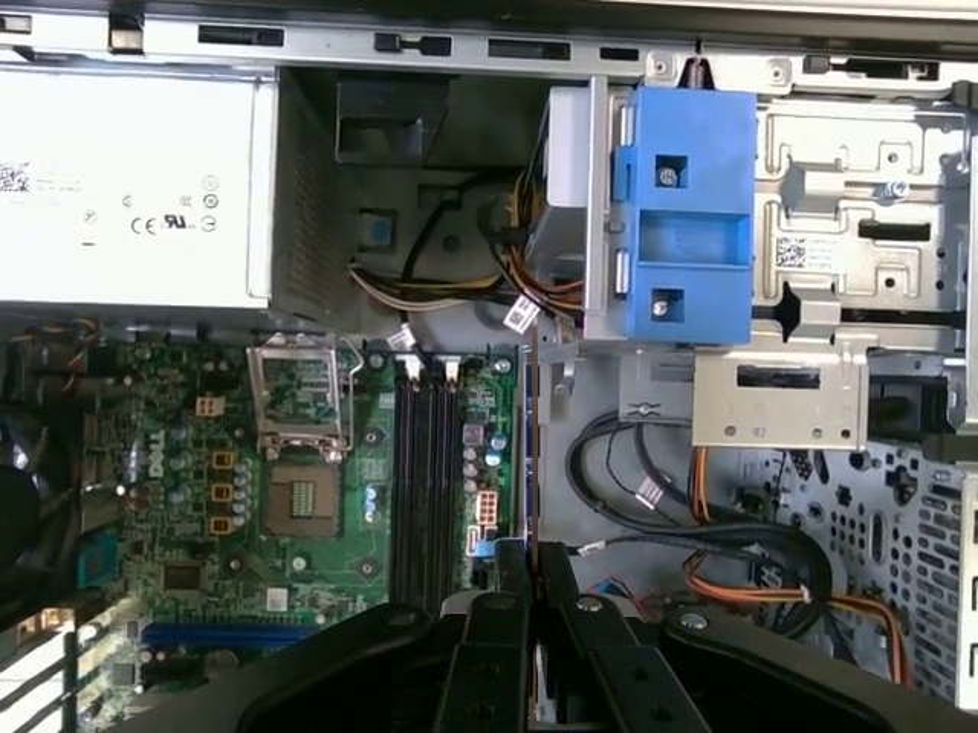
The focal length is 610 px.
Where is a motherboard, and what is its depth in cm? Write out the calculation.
Position in the image: (260, 533)
Edges: (96, 536), (507, 533)
Span in the image = √((507 - 96)² + (536 - 533)²) = 411 px
Real span ≈ 22.9 cm
Distance = focal length · real span / span in the image = 610 · 22.9 / 411 = 34.0 cm
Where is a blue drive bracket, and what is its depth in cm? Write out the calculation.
Position in the image: (683, 174)
Edges: (679, 340), (686, 88)
Span in the image = √((686 - 679)² + (340 - 88)²) = 252 px
Real span ≈ 8.2 cm
Distance = focal length · real span / span in the image = 610 · 8.2 / 252 = 19.8 cm
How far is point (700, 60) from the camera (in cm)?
19.7
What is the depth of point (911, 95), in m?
0.205
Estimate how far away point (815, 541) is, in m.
0.303
